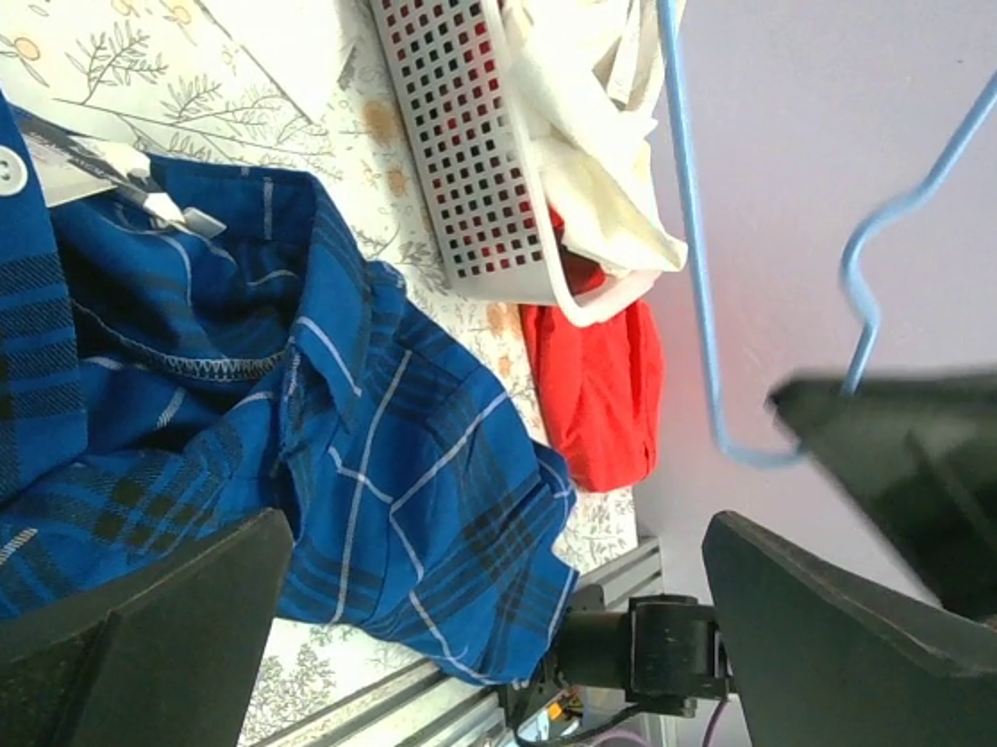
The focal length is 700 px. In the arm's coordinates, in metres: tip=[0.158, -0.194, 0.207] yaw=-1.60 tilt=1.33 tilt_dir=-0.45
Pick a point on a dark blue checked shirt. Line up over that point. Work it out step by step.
Dark blue checked shirt: at (147, 385)
Where the gripper would land: (18, 547)
Offset right in the picture ≈ 0.000 m
Offset up in the picture ≈ 0.052 m
Picture right, in the arm's axes = (cos(yaw), sin(yaw)) = (cos(-1.60), sin(-1.60)) = (-0.029, -1.000)
Picture up, in the arm's axes = (-sin(yaw), cos(yaw)) = (1.000, -0.029)
Move = offset right × picture right + offset up × picture up = 0.000 × (-0.029, -1.000) + 0.052 × (1.000, -0.029) = (0.052, -0.002) m
New position = tip + move = (0.158, -0.194) + (0.052, -0.002) = (0.210, -0.196) m
Distance to move = √(0.052² + (-0.002)²) = 0.052 m
Already lined up (within 0.02 m)? 0.052 ≥ 0.02, so no
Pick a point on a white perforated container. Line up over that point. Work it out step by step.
White perforated container: at (445, 45)
Where the gripper would land: (18, 547)
Offset right in the picture ≈ 0.168 m
Offset up in the picture ≈ 0.315 m
Picture right, in the arm's axes = (cos(yaw), sin(yaw)) = (cos(-1.60), sin(-1.60)) = (-0.029, -1.000)
Picture up, in the arm's axes = (-sin(yaw), cos(yaw)) = (1.000, -0.029)
Move = offset right × picture right + offset up × picture up = 0.168 × (-0.029, -1.000) + 0.315 × (1.000, -0.029) = (0.310, -0.177) m
New position = tip + move = (0.158, -0.194) + (0.310, -0.177) = (0.468, -0.371) m
Distance to move = √(0.310² + (-0.177)²) = 0.357 m
Already lined up (within 0.02 m)? 0.357 ≥ 0.02, so no
